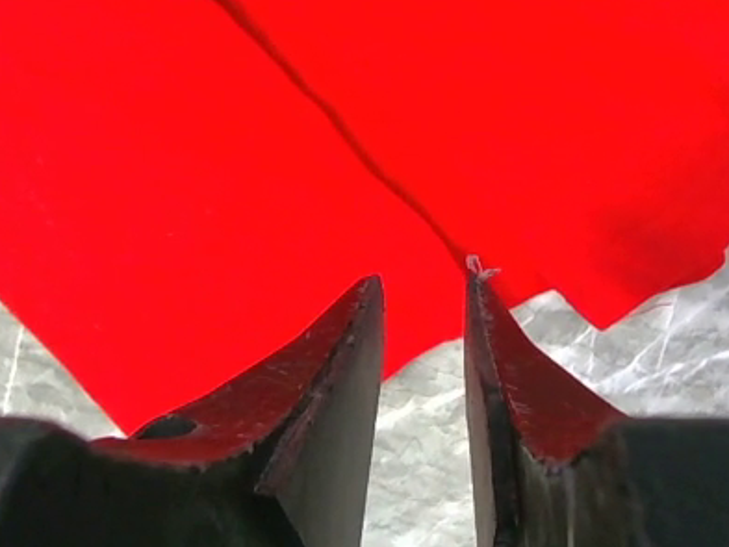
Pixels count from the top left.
- How far are the tips of the gripper jaws from the red cloth seen at (x=310, y=28)?
A. 3.8 inches
B. 6.0 inches
- A.
